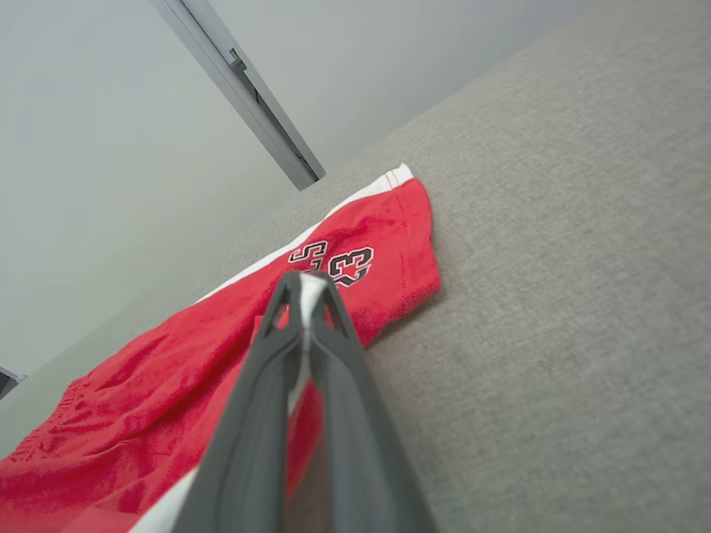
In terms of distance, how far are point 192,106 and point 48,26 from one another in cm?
23.9

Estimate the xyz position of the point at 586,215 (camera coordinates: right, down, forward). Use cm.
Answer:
(10.3, -2.3, 17.4)

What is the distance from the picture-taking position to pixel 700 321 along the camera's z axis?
126mm

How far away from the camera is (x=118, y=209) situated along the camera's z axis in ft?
2.160

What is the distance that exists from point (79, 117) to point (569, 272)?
732 mm

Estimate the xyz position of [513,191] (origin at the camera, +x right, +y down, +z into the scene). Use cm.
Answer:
(8.5, -4.1, 20.7)

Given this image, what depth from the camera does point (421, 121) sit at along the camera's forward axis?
346 millimetres

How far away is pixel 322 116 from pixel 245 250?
36.8 centimetres

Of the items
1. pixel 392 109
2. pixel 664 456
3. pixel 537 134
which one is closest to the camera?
pixel 664 456

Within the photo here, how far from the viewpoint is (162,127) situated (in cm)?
58.7

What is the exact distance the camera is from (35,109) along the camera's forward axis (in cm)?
53.9

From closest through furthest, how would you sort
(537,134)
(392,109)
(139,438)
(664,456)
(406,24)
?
(664,456) < (139,438) < (537,134) < (406,24) < (392,109)

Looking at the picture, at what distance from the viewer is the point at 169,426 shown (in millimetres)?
199

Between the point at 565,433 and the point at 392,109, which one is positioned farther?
the point at 392,109

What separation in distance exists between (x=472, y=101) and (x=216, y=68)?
0.433 m

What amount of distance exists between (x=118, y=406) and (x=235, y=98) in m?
0.519

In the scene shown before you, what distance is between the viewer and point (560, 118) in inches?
9.11

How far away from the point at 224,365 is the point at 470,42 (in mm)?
603

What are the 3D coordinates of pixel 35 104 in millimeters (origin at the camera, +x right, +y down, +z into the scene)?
(-538, -275, 534)

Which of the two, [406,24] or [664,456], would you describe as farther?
[406,24]

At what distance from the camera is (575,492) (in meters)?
0.112

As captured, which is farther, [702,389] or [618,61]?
[618,61]

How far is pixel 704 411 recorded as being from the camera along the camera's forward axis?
111mm
